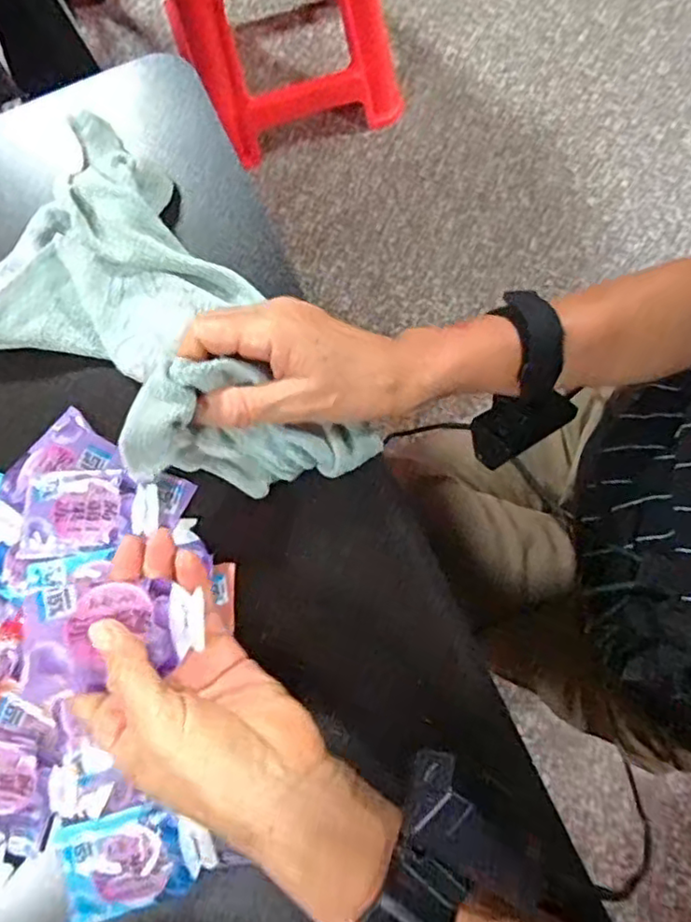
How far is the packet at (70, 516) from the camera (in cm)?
36.5
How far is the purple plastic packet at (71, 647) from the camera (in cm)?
29.7
